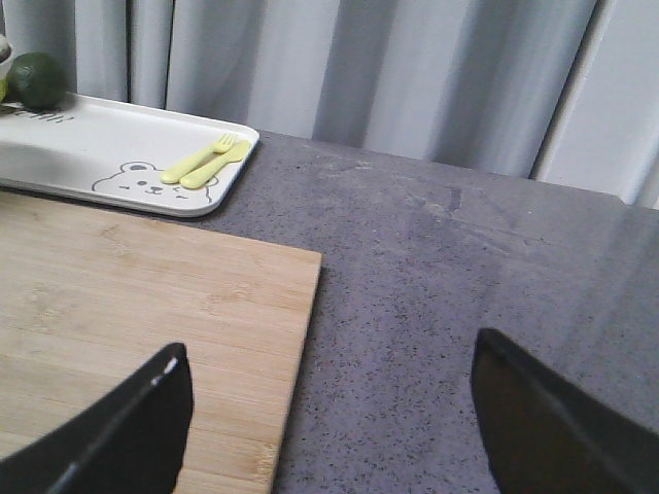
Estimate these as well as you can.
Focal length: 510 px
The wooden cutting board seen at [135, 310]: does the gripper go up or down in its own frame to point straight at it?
Down.
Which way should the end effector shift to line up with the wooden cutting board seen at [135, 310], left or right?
Left.
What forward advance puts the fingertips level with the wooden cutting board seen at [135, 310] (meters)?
About 0.202 m.
